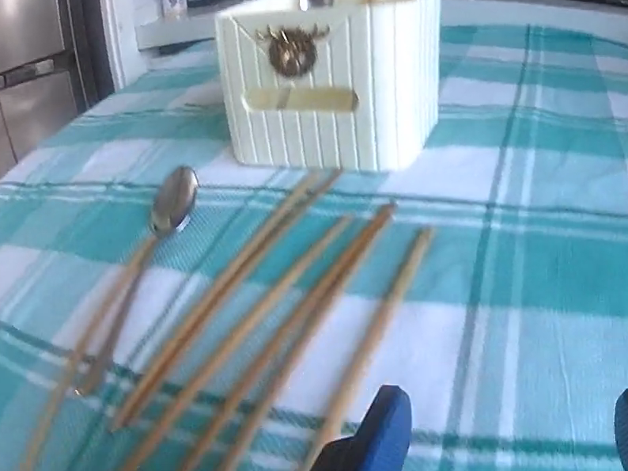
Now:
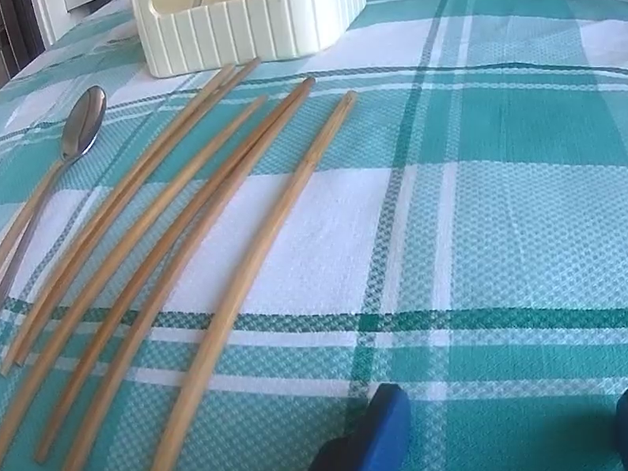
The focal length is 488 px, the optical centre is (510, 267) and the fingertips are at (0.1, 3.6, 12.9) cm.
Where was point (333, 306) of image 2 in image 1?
[422, 425]
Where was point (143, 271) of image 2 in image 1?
[254, 369]
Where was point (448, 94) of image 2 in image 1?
[514, 237]
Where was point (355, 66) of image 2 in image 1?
[432, 194]
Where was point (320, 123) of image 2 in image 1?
[404, 253]
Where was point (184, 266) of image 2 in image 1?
[292, 371]
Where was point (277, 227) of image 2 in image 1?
[372, 351]
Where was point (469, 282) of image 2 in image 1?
[528, 418]
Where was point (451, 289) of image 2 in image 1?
[514, 422]
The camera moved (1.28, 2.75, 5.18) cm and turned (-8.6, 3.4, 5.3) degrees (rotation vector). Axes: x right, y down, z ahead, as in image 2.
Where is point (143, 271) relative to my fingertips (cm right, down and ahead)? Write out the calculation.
Match in image 1: (254, 369)
Lens distortion: too large to triangulate
Estimated depth ~ 14.6 cm
Right of the camera ~ -13.9 cm
Down from the camera ~ 0.1 cm
Offset = (right, down, depth) - fingertips = (-13.9, 0.1, 14.6) - (0.1, 3.6, 12.9) = (-14.0, -3.5, 1.7) cm
Would closing now pinch that exact spot? no
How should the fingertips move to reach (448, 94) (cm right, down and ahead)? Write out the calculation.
Match in image 1: (514, 237)
Lens distortion: too large to triangulate
Estimated depth ~ 24.0 cm
Right of the camera ~ -3.2 cm
Down from the camera ~ -8.9 cm
Offset = (right, down, depth) - fingertips = (-3.2, -8.9, 24.0) - (0.1, 3.6, 12.9) = (-3.3, -12.5, 11.1) cm
Would closing now pinch that exact spot? no
